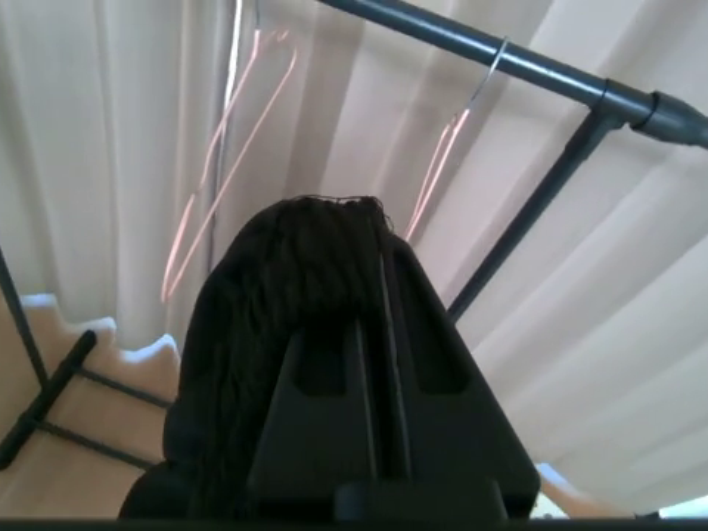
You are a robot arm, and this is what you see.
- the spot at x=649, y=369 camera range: 102.2 cm.
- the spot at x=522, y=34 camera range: 63.9 cm.
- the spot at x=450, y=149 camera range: 78.6 cm.
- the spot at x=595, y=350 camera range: 102.3 cm.
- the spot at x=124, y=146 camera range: 91.1 cm.
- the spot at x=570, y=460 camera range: 138.5 cm.
